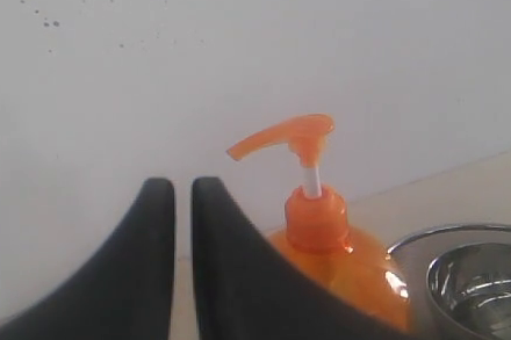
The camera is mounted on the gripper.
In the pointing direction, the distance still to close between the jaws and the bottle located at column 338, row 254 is 0.186 metres.
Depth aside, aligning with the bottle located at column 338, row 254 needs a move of 0.090 metres to the right and 0.143 metres down.
